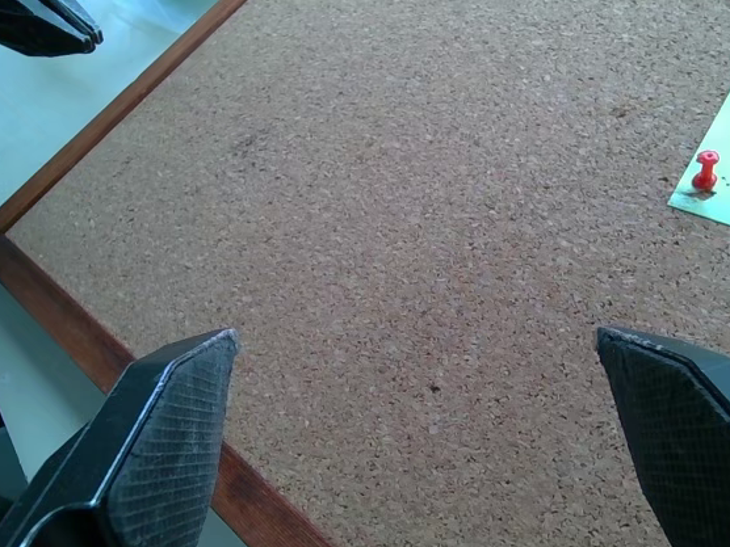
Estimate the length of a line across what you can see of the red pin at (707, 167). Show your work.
Physical size ≈ 1.4 cm
Edge pixels: (702, 191), (711, 150)
Size in the image = sqrt((711 - 702)^2 + (191 - 150)^2) = 42 px
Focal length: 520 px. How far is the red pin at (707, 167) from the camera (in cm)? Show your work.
Depth = focal length * physical size / size in the image = 520 * 1.4 / 42 = 17.3 cm
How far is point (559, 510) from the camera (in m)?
0.138
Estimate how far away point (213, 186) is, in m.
0.244
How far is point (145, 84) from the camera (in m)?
0.294
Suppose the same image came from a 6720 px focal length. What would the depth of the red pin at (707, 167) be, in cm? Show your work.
Depth = focal length * physical size / size in the image = 6720 * 1.4 / 42 = 224.0 cm
